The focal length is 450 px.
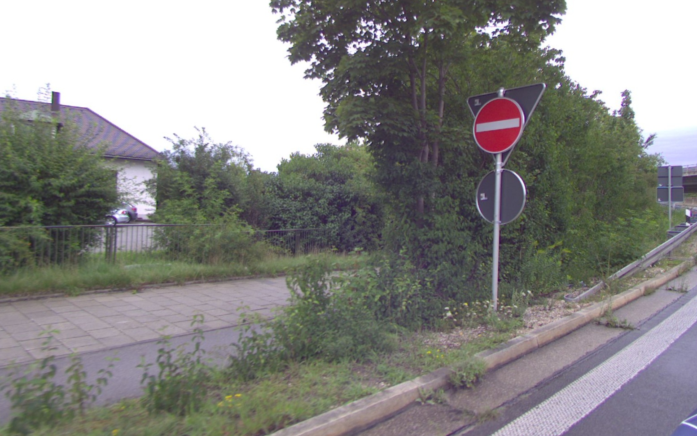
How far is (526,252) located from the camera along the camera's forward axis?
8312mm

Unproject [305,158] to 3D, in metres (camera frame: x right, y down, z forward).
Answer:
(-1.66, -2.20, 17.00)

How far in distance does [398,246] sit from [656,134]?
19602mm

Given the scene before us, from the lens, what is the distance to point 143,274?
8505mm

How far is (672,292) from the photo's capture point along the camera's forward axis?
8.01 metres

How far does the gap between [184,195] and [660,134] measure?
68.8ft

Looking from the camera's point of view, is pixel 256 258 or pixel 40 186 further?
pixel 256 258

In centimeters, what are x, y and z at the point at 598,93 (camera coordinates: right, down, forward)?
(628, -301, 1123)

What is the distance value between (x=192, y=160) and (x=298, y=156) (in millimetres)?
6235

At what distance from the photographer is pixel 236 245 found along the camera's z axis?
423 inches

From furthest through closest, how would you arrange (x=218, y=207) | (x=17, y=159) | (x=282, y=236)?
(x=282, y=236), (x=218, y=207), (x=17, y=159)

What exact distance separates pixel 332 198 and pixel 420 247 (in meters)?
9.64

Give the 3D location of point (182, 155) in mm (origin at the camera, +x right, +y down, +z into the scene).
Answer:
(-4522, -1627, 11966)

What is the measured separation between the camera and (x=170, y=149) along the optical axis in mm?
12663

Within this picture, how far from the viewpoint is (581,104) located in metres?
11.5

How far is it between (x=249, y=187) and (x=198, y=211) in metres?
2.34

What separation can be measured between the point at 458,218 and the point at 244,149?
27.4 ft

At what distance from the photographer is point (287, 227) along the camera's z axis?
47.9 ft

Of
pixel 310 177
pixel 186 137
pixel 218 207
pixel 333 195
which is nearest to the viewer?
pixel 218 207

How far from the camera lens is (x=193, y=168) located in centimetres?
1212

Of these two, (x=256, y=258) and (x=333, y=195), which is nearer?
(x=256, y=258)

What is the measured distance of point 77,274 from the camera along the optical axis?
773 cm

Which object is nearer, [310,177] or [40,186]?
[40,186]
